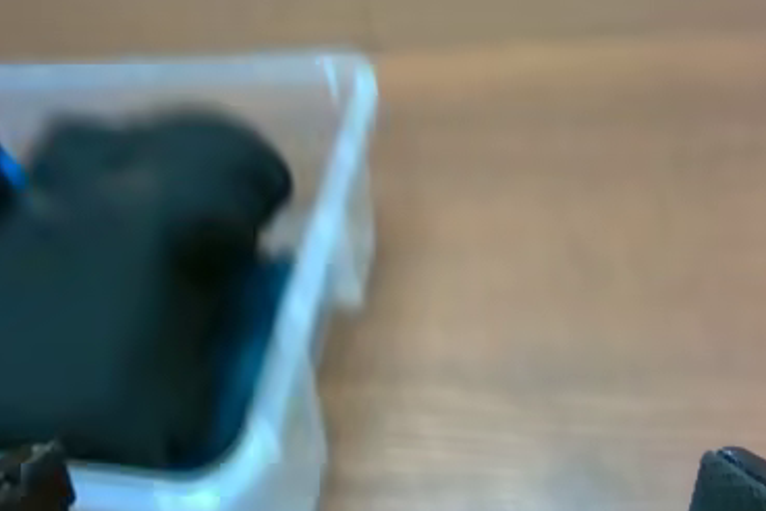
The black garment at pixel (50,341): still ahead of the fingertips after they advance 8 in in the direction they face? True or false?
false
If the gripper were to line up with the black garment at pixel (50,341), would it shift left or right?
left
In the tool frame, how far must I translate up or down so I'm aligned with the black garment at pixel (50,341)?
down 3.2 in
